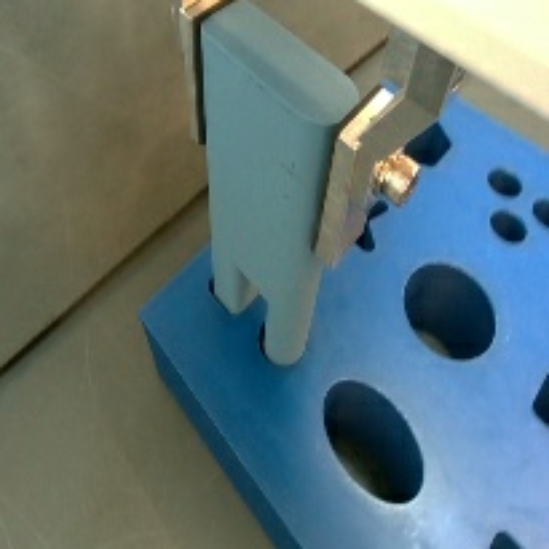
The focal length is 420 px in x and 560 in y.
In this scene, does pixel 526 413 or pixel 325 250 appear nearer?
pixel 325 250

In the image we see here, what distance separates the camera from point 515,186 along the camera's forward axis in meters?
0.257

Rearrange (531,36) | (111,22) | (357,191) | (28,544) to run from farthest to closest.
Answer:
1. (111,22)
2. (28,544)
3. (357,191)
4. (531,36)

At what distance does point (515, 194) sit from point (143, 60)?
0.247 metres

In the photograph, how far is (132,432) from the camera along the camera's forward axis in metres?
0.233

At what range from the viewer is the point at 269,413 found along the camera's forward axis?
0.615 ft

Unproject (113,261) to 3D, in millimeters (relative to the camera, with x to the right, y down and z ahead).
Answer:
(-110, -7, 279)

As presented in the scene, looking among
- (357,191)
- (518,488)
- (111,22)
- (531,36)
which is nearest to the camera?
(531,36)

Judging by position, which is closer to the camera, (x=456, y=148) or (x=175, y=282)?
(x=175, y=282)

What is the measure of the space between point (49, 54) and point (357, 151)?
0.226 meters

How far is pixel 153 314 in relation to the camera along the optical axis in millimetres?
210

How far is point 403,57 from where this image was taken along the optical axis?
0.336 ft

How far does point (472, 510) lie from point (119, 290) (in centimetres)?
22.0

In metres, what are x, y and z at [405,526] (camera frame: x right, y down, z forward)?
(0.051, 0.073, 0.167)

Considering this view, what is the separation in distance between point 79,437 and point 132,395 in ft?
0.111

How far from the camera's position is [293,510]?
17.0cm

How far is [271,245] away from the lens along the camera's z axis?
15.3 centimetres

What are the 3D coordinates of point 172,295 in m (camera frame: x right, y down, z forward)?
(-0.053, 0.008, 0.215)

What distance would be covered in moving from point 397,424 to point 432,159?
156mm

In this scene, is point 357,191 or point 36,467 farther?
point 36,467

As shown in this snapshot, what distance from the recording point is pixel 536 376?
0.197 m

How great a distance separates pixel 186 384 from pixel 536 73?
0.164 m

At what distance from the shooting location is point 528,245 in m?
0.232
